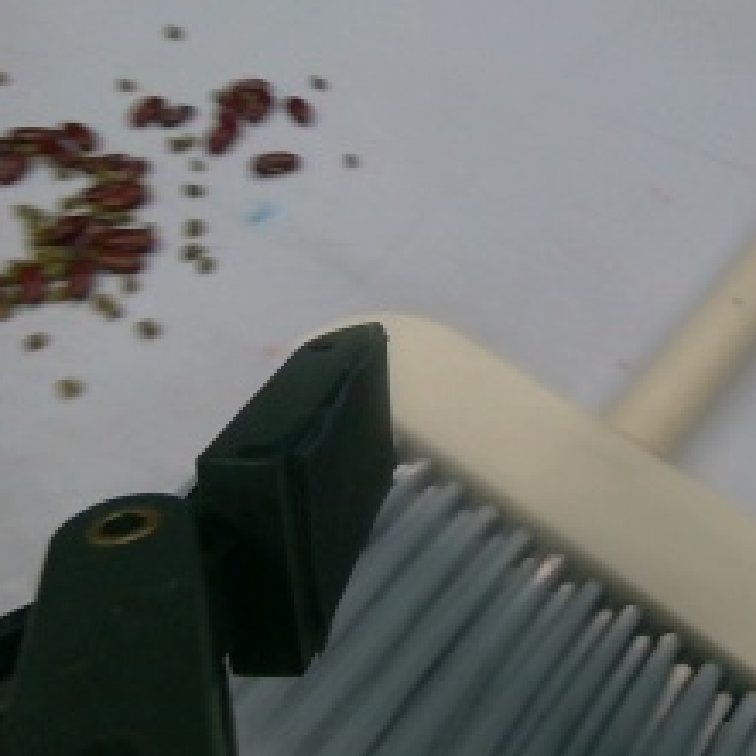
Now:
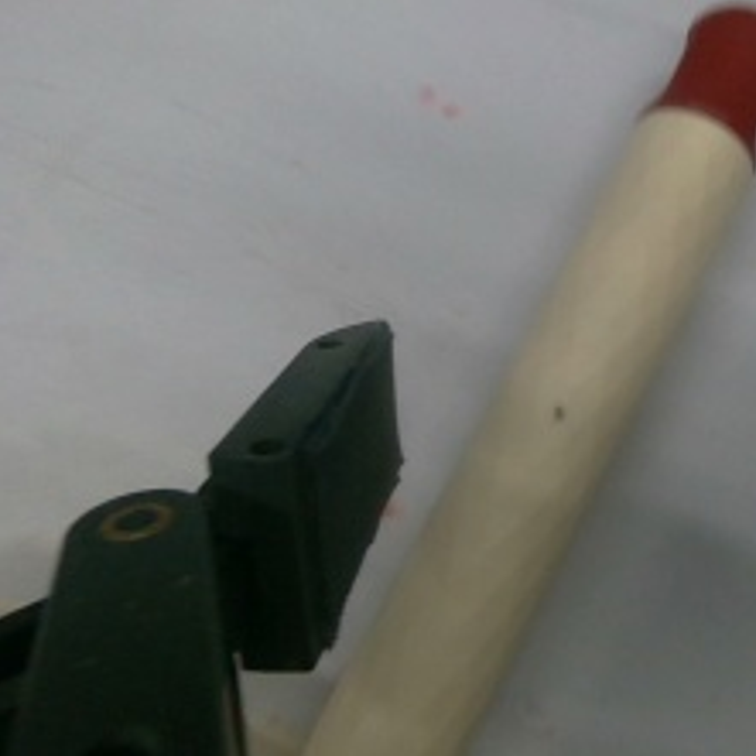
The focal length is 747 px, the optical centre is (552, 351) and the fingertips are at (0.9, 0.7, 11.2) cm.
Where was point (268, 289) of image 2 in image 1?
[557, 259]
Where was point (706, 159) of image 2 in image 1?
out of view
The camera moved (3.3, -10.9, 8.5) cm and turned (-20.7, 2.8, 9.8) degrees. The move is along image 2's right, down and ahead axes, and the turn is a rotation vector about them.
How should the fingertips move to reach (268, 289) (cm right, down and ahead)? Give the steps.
Same point in image 1: (557, 259)
Lens distortion: small
Without the rotation = (557, 259) rotated by (20.7, -2.8, -9.8) degrees = (476, -37)
Disparity in y = -37 - 289 = -326 px
Pixels from centre = -37 - 351 = -388 px
Depth = (focal length × move down - pixels from centre × move ahead) / disparity = (747 × (-10.9) - (-388) × 8.5) / (-326) = (-8142.3 - (-3298)) / (-326) = -4844.3 / (-326) = 14.9 cm
Right of the camera = (x - centre x) × depth / focal length = (268 - 552) × 14.9 / 747 = -5.7 cm
Down from the camera = (y - centre y) × depth / focal length = (289 - 351) × 14.9 / 747 = -1.2 cm
From the fingertips = (right, down, depth) - fingertips = (-5.7, -1.2, 14.9) - (0.9, 0.7, 11.2) = (-6.6, -1.9, 3.7) cm
Between the fingers? no
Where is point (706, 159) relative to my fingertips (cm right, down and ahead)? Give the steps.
Same point in image 1: out of view, so can't triangulate
Depth ≈ 14.5 cm
Right of the camera = (x - centre x) × depth / focal length = (706 - 552) × 14.5 / 747 = 3.0 cm
Down from the camera = (y - centre y) × depth / focal length = (159 - 351) × 14.5 / 747 = -3.7 cm
From the fingertips = (right, down, depth) - fingertips = (3.0, -3.7, 14.5) - (0.9, 0.7, 11.2) = (2.1, -4.4, 3.3) cm
Between the fingers? no
